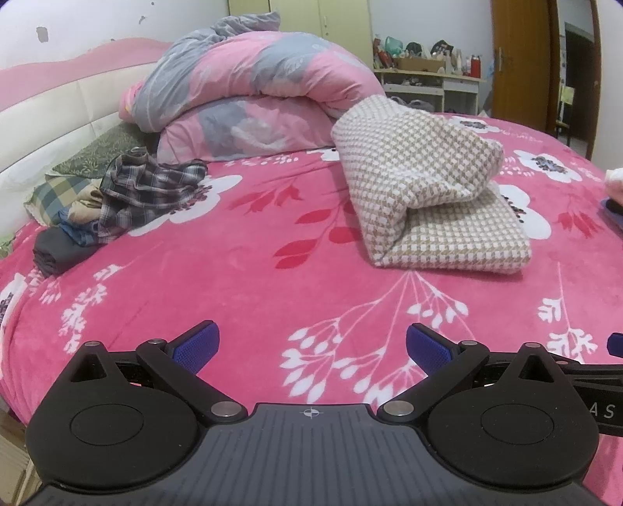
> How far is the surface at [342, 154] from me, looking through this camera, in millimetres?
473mm.
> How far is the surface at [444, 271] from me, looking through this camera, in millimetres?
323mm.
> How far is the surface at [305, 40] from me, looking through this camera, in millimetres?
650mm.
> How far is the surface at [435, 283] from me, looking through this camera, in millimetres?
312mm.
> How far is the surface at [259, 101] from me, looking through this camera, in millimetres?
675mm.
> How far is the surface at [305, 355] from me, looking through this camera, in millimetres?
249mm.
